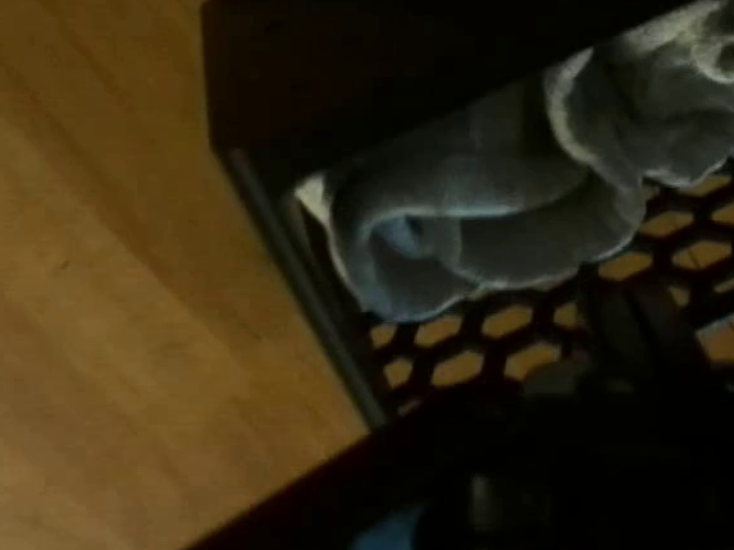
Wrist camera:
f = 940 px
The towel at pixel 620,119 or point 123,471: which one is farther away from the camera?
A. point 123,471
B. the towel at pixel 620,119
A
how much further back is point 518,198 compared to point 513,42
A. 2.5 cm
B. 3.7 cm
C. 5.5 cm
C
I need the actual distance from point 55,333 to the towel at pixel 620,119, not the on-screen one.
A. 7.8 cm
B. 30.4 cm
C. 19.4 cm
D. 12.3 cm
C
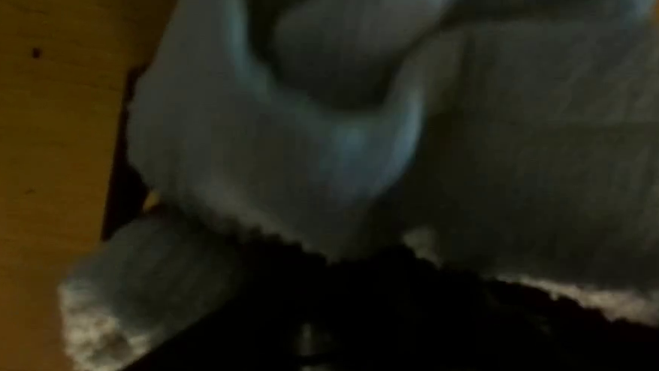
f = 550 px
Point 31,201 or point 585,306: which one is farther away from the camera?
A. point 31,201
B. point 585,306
A
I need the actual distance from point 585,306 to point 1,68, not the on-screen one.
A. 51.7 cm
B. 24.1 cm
B
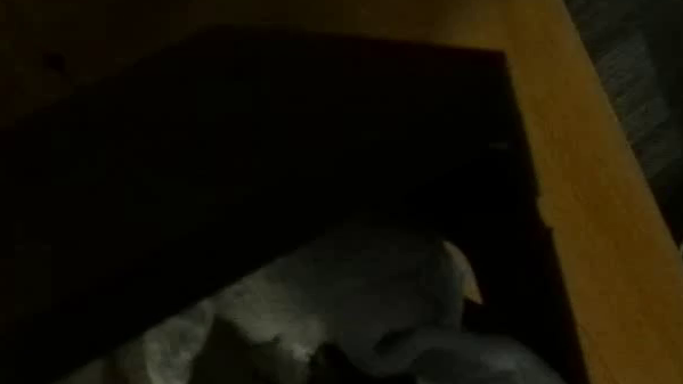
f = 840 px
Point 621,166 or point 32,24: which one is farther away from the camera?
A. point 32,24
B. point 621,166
B
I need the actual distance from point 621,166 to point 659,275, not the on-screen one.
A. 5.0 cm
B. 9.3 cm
A
